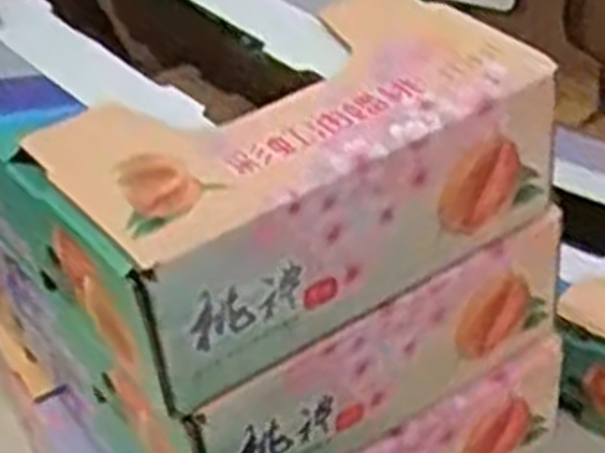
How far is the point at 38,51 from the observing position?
687 mm

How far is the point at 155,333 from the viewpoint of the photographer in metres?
0.536

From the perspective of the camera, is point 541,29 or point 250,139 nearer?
point 250,139

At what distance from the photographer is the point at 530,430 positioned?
758 millimetres

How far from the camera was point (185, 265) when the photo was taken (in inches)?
20.31

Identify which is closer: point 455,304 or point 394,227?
point 394,227

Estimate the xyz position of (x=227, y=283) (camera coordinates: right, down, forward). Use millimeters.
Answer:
(-34, 25, 530)

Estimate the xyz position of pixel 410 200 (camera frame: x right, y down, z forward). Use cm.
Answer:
(5.3, -1.3, 58.3)

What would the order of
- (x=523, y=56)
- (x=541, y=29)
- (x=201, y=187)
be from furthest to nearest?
(x=541, y=29), (x=523, y=56), (x=201, y=187)

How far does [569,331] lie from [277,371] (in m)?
0.358

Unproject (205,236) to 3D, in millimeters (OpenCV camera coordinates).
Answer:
(-42, 4, 517)

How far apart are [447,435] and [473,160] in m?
0.196

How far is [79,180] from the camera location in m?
0.544

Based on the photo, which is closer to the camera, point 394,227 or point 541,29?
point 394,227

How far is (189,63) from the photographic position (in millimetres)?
801

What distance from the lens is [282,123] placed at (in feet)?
1.907

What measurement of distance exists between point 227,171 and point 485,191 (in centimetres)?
15.0

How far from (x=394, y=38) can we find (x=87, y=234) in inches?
7.97

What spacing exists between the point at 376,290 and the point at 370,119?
8.7 cm

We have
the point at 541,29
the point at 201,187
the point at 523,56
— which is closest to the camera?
the point at 201,187

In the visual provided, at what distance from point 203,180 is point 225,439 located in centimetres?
13.6

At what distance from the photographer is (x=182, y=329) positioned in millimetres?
530

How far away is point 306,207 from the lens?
541 millimetres
